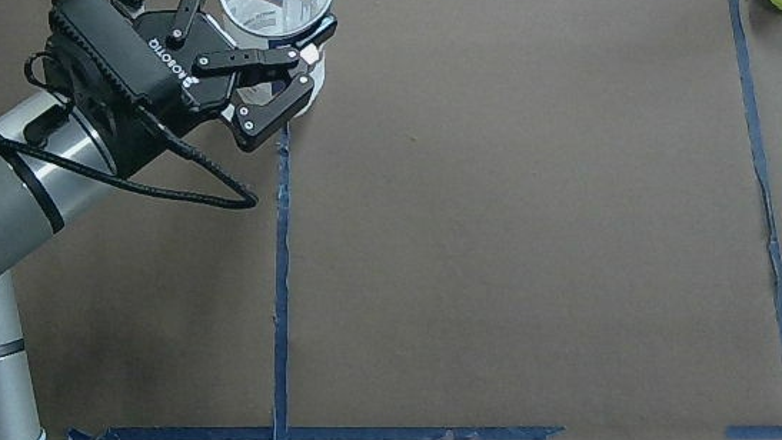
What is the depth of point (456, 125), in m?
0.846
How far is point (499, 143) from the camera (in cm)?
83.9
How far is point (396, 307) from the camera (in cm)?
79.1
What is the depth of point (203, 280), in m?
0.795
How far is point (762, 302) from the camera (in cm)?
79.3
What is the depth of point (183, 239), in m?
0.811
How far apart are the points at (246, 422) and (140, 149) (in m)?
0.278
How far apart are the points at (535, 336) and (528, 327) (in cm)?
0.9
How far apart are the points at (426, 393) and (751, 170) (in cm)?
32.9
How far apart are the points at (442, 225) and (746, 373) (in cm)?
25.7
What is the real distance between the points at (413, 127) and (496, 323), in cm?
17.2
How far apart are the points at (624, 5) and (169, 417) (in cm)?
52.0
